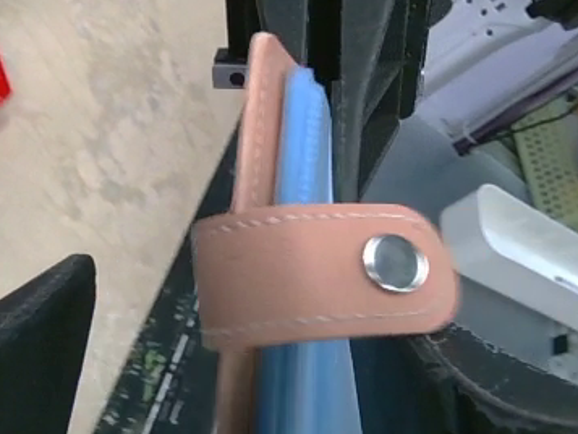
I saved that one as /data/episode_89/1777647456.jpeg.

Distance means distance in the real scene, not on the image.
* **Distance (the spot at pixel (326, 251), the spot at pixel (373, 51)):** 9.3 centimetres
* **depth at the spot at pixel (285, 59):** 13.4 centimetres
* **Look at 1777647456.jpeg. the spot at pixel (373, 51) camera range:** 17.4 centimetres
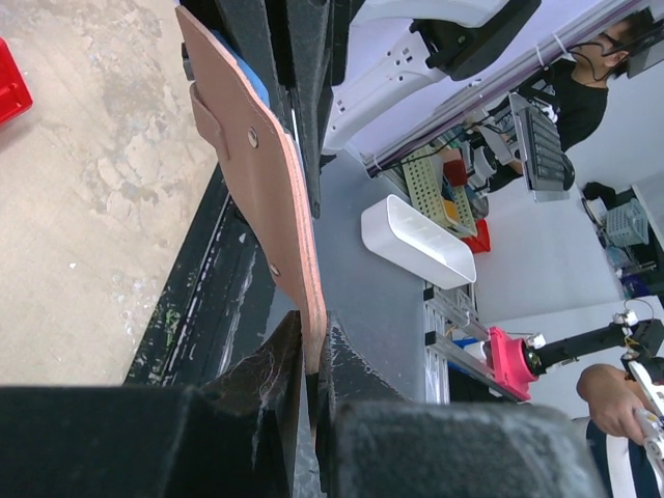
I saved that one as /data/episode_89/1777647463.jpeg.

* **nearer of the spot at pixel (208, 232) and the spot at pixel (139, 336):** the spot at pixel (139, 336)
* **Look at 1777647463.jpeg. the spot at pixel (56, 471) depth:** 2.9 centimetres
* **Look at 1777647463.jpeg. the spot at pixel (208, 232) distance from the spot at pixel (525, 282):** 290.5 centimetres
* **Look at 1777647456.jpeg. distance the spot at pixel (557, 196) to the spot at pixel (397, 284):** 101.0 centimetres
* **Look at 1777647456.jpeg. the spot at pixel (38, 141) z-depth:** 58.6 centimetres
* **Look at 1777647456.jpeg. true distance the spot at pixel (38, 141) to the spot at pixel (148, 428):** 28.1 centimetres
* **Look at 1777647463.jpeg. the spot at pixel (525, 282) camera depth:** 299.2 centimetres
